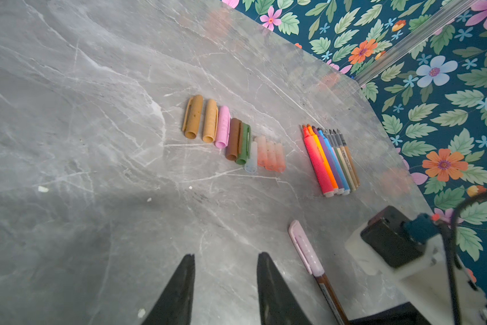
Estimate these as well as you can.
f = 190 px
Question: Quick sanity check: is the brown pen at 329,293 closer than 300 mm to the end effector tips? True or false?
Answer: true

Question: How far forward is the pink cap at 305,245, measured from the fingertips along where the gripper points, in millimetres?
Answer: 96 mm

Question: From the jaws, how far left or right is the pink cap at 305,245, in millimetres?
Answer: 93 mm to the right

